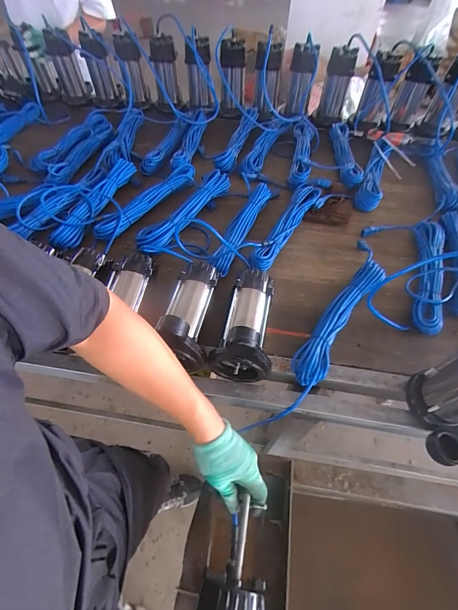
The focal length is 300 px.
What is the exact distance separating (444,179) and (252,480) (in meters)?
1.029

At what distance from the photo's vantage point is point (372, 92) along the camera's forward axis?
1.042 meters

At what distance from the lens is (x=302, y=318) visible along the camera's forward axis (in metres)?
0.708

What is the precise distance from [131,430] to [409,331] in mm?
1119

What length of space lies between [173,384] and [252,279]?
0.322m

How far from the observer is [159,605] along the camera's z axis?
3.322 feet

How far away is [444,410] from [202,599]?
18.80 inches

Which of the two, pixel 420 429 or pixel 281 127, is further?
pixel 281 127

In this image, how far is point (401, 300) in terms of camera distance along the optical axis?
757mm

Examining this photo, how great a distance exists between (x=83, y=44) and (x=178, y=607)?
1486mm

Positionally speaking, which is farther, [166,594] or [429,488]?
[166,594]

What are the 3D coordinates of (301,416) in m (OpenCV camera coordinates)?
(0.150, 0.232, 0.629)

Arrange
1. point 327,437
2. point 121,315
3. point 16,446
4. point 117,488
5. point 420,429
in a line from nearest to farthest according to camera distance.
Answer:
point 16,446 < point 121,315 < point 117,488 < point 420,429 < point 327,437

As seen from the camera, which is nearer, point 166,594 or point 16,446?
point 16,446

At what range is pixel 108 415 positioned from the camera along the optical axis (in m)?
1.187

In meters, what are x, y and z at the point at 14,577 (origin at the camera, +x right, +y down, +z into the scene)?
(-0.156, 0.198, 0.220)

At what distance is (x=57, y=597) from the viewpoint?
265mm

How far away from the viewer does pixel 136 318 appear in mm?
417

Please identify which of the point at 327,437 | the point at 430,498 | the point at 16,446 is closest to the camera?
the point at 16,446

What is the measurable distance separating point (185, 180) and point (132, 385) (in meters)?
0.705

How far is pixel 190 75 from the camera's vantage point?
107.0 centimetres

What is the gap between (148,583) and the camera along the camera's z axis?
103.9 cm

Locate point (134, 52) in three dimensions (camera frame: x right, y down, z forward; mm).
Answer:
(-313, -838, 1008)
